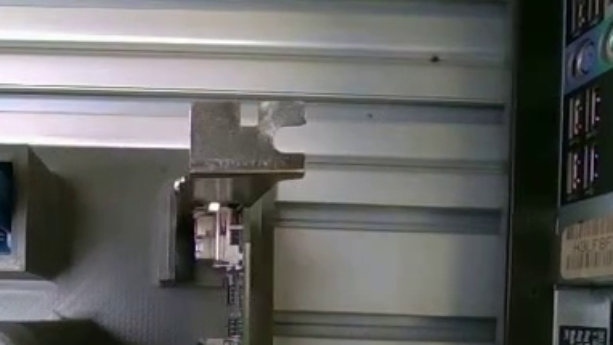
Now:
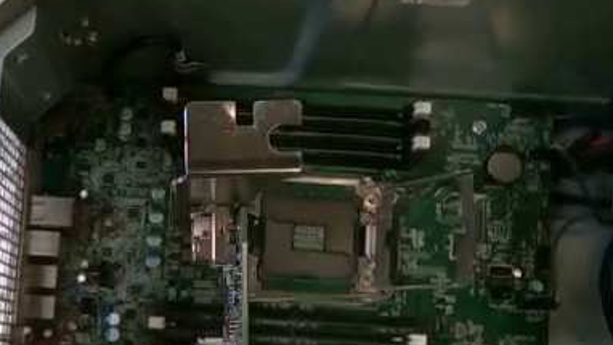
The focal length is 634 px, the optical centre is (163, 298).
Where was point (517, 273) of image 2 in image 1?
out of view
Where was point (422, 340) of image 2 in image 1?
out of view
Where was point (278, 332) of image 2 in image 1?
out of view
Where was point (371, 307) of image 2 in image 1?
out of view
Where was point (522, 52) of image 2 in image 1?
out of view
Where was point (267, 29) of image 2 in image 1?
out of view
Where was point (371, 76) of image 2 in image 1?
out of view
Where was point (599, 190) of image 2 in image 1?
out of view
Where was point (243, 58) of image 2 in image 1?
out of view
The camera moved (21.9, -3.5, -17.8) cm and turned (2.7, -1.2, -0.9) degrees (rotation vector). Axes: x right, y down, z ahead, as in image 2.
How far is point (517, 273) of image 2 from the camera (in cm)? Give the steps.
Match in image 1: out of view, so can't triangulate
Depth by eye ~ 36.0 cm
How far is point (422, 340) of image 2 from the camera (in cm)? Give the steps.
Match in image 1: out of view, so can't triangulate
Depth by eye ~ 35.4 cm
